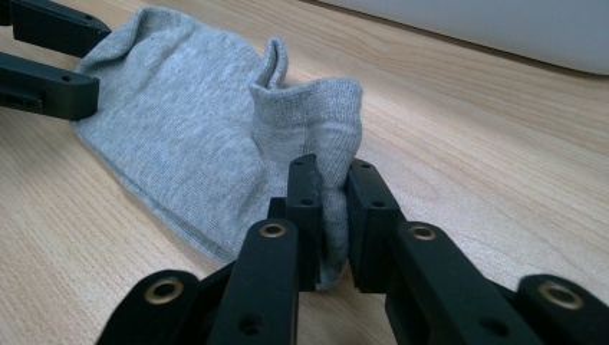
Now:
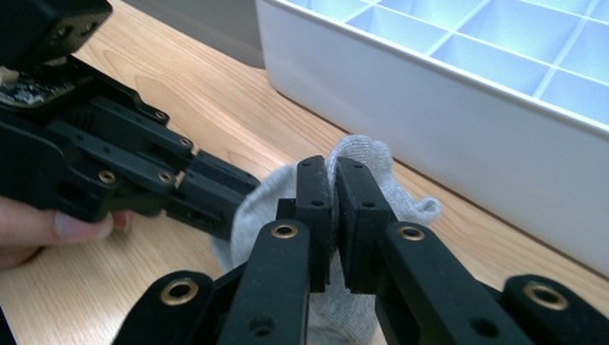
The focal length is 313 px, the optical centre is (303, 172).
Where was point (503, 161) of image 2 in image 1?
out of view
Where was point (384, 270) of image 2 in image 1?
on the gripper
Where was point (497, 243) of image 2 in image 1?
[419, 56]
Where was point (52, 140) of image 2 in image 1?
out of view
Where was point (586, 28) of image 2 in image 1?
out of view
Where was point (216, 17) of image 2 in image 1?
out of view
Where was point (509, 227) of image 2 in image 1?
[434, 39]
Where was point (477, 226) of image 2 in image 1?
[398, 44]
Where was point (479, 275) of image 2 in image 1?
[395, 87]
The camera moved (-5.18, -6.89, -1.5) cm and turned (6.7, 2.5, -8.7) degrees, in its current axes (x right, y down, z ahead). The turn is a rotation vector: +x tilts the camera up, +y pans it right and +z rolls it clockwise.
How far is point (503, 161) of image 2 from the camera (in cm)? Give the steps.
Same point in image 1: out of view, so can't triangulate
Depth ≈ 15.3 cm
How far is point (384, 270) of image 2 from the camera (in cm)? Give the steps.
Same point in image 1: it moves with the camera, so can't triangulate
Depth ≈ 7.3 cm
